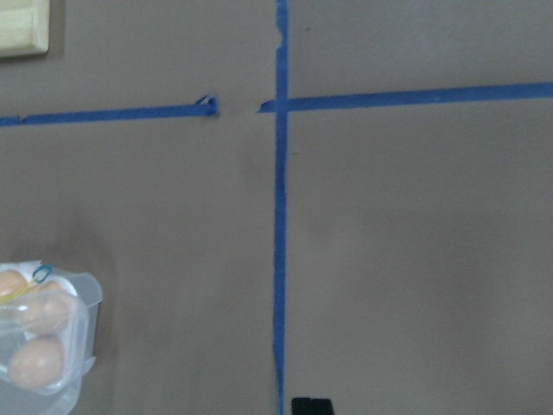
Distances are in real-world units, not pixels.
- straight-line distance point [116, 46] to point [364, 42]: 0.22 metres
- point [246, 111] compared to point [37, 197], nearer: point [246, 111]
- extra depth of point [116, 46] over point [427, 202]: 0.07 metres
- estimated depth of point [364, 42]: 0.29 metres
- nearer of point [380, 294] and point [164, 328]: point [380, 294]
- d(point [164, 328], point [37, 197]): 0.18 metres
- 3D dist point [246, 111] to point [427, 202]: 0.16 metres
